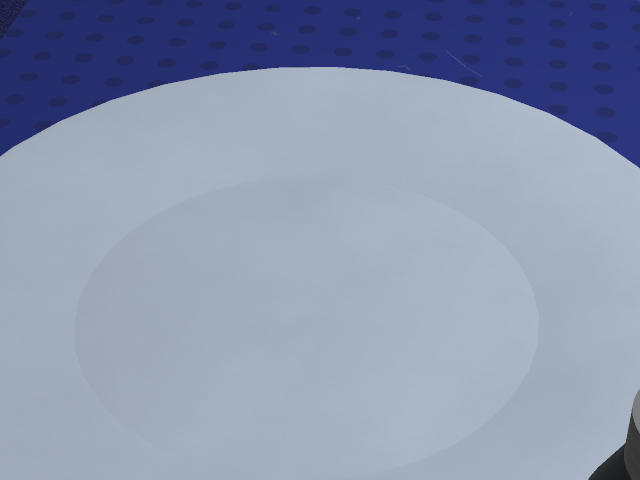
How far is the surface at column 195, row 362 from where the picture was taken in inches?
About 16.2 inches
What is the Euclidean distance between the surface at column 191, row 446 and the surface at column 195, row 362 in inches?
About 1.4 inches
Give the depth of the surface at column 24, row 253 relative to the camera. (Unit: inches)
About 17.6 inches
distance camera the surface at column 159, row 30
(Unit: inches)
About 23.6 inches
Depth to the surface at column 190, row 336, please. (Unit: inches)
About 16.6 inches
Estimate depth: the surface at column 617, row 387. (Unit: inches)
About 15.3 inches
